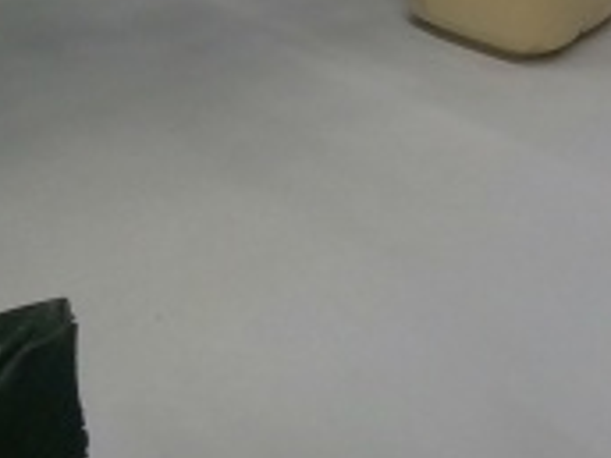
Estimate the camera's range to point (602, 406). Tell me briefly.
=> Roughly 18.7 cm from the viewpoint.
Find the difference in distance from the camera, point (360, 118) versus point (204, 271). Answer in a sentence.
=> Point (360, 118) is farther by 6.0 cm.
Measure how far point (44, 168) and point (360, 118) are from each other. Answer in a sentence.
=> They're about 11.8 cm apart.
Judging by depth only, is point (44, 168) nearer to the viewer than point (463, 271)?
=> No.
camera to point (563, 172) distance pls
Tell me briefly.
=> Estimated at 26.4 cm.
How much distance separates the camera from point (261, 445)? Answer in a sentence.
=> It's 18.7 cm away.
